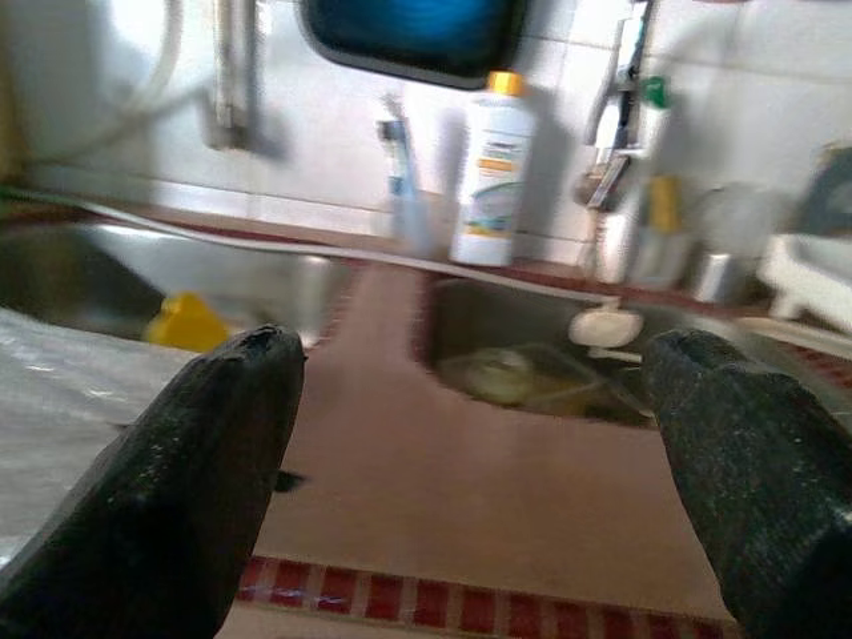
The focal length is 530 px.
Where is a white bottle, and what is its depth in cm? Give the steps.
Pixel: (491, 175)
Edge pixels: (484, 265), (504, 72)
Size in the image = sqrt((504 - 484)^2 + (265 - 72)^2) = 194 px
True size: about 22.2 cm
Distance = focal length * true size / size in the image = 530 * 22.2 / 194 = 60.6 cm
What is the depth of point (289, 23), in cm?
64.1
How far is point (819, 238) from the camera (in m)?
0.623
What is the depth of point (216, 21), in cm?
61.1
